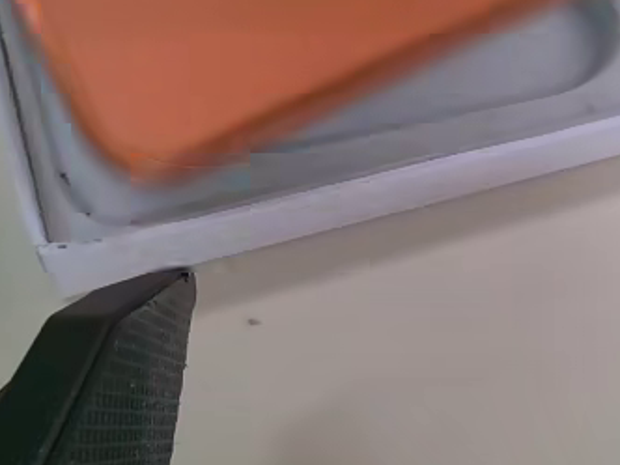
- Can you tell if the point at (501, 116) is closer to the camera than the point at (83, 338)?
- No
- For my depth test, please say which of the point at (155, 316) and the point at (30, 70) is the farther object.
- The point at (30, 70)
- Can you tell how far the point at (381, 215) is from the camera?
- 0.167 m
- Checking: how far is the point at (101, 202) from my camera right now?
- 0.157 m
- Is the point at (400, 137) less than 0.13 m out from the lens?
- No
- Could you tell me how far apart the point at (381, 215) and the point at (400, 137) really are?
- 0.022 m
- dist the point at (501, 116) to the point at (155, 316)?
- 0.123 m
